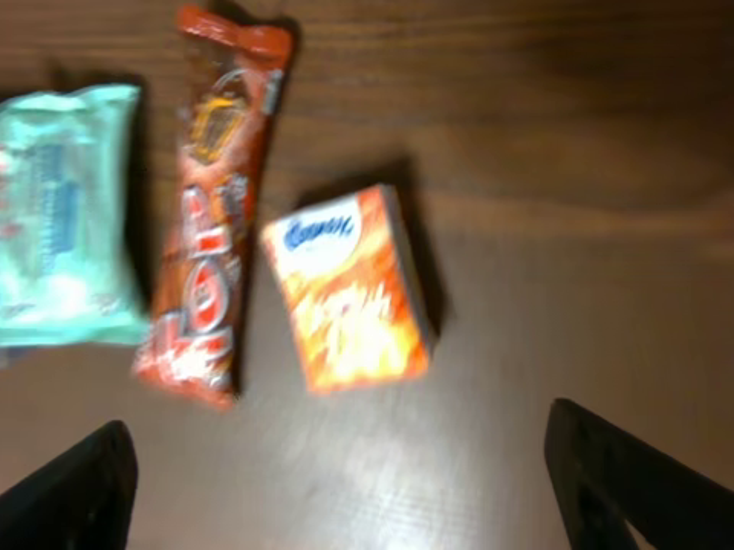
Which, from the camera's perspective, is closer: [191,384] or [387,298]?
[387,298]

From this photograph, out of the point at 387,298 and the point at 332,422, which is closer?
the point at 387,298

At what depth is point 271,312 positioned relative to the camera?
23.3cm

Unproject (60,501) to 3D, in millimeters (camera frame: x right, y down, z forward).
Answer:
(-45, 34, 69)

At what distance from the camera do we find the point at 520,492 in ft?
0.721

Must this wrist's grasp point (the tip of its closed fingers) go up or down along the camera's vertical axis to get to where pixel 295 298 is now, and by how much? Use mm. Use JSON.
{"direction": "up", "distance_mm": 25}

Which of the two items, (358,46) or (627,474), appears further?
(358,46)

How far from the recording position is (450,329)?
216 mm

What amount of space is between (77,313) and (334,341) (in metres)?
0.123

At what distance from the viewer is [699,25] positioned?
18.3cm

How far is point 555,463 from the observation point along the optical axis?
0.097 m

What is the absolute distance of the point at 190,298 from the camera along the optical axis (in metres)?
0.215

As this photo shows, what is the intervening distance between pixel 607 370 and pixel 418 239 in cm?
9.2

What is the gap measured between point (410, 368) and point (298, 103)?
124 mm

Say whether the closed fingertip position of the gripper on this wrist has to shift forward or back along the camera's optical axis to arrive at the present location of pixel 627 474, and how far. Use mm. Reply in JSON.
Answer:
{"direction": "back", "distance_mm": 20}

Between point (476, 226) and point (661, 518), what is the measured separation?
149 millimetres

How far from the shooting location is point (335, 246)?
187 millimetres

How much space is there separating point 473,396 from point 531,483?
0.146 feet

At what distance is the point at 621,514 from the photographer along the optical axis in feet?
0.256

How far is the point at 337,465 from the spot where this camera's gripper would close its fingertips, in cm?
15.3

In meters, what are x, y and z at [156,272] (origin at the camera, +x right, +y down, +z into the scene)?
(-0.107, -0.001, 0.244)

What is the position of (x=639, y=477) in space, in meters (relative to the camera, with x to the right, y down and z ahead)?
(0.038, 0.028, 0.072)

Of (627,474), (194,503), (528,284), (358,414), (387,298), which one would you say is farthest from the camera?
(194,503)

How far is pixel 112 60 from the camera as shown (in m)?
0.233

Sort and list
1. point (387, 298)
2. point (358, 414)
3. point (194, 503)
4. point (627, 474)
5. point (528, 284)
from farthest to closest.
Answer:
1. point (194, 503)
2. point (358, 414)
3. point (528, 284)
4. point (387, 298)
5. point (627, 474)

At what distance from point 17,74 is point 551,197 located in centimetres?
27.2

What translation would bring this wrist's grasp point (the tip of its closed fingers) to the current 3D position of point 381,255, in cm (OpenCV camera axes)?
(1.3, -4.2, 9.1)
